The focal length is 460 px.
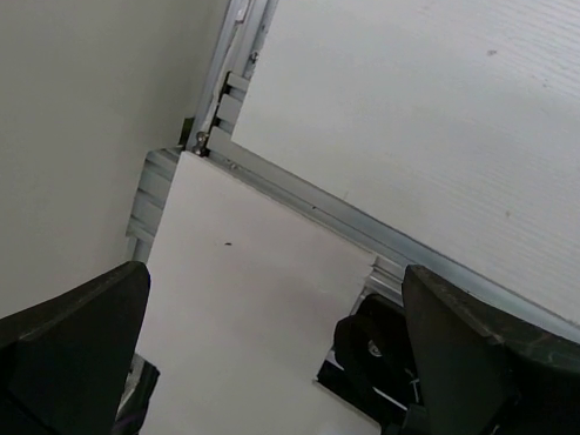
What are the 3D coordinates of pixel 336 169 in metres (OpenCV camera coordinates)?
(0.035, -0.036, 0.350)

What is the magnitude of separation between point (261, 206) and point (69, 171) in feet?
0.482

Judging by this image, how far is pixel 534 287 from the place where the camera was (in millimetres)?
310

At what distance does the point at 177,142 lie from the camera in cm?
44.2

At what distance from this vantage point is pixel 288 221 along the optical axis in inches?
14.59

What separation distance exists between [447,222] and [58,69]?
278mm

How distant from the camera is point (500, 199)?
1.006ft

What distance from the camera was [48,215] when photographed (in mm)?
342

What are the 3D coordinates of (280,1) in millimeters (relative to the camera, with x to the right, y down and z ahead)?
(-7, -159, 341)

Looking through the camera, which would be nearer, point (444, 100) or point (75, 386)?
point (75, 386)

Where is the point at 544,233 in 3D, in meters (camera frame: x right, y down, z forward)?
(0.167, 0.010, 0.300)

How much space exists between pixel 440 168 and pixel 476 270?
0.251 feet

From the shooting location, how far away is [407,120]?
1.052 feet

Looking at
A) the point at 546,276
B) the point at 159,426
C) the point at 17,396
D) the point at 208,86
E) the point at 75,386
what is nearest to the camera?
the point at 17,396

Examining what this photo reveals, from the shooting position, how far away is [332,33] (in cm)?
32.9

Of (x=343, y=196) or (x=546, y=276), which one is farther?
(x=343, y=196)

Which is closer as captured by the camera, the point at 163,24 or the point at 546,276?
the point at 546,276

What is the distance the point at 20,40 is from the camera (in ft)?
0.852

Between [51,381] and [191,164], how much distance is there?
31.7cm

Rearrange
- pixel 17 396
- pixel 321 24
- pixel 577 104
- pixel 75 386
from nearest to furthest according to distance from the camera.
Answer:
pixel 17 396 < pixel 75 386 < pixel 577 104 < pixel 321 24

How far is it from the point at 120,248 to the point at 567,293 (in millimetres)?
376

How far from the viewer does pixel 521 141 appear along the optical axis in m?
0.294

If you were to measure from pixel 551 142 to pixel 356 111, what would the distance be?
12.8 cm
